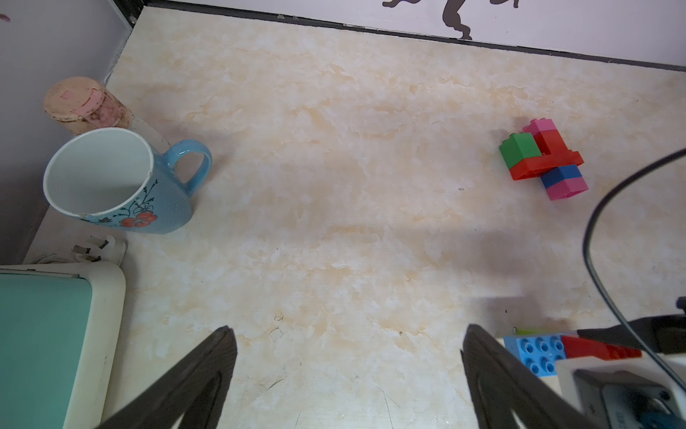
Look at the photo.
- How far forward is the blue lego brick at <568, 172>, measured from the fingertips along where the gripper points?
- 10.4 in
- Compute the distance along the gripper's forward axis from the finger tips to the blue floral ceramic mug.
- 6.5 in
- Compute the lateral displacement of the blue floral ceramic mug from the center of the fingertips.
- Left 9.4 in
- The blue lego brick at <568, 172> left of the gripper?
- No
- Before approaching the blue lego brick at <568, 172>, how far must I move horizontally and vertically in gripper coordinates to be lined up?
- Right 12.6 in; down 1.1 in
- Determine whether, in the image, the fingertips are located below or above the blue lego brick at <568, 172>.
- Below
